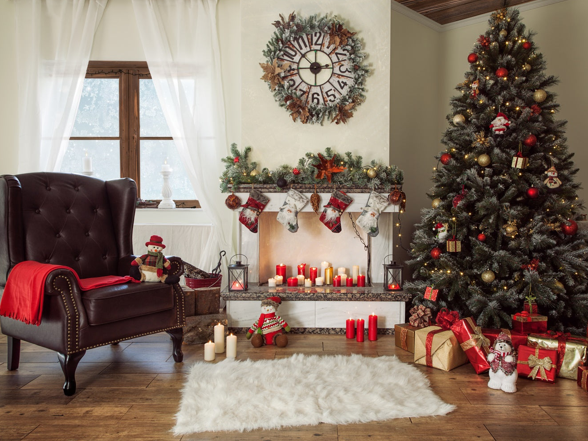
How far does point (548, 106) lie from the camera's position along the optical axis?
3.25 meters

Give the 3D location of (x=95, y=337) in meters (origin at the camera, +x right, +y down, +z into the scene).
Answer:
(-1.08, 0.64, 2.57)

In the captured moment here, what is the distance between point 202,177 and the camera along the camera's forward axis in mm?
4185

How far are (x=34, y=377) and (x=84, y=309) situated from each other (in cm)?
55

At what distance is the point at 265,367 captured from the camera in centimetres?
274

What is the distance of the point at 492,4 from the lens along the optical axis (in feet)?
13.8

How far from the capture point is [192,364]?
2884mm

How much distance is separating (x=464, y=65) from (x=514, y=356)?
3.02 meters

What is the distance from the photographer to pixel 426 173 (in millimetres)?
4685

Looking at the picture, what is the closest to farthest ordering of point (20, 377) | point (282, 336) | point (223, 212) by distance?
point (20, 377) < point (282, 336) < point (223, 212)

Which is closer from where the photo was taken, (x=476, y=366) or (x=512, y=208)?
(x=476, y=366)

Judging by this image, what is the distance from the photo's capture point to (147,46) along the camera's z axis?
4164mm

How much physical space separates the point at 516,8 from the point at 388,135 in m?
1.51

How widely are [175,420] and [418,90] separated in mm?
3745

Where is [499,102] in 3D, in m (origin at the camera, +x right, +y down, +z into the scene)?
(1.47, -0.84, 3.25)

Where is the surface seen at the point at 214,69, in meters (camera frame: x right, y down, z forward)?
(-0.72, -1.36, 4.18)

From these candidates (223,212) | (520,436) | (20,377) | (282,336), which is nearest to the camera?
(520,436)

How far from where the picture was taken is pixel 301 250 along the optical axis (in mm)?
4008

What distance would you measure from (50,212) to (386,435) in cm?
236

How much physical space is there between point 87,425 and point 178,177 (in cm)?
268

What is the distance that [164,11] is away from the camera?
4182 millimetres

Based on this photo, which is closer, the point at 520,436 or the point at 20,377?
the point at 520,436

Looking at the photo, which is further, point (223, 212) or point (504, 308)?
point (223, 212)
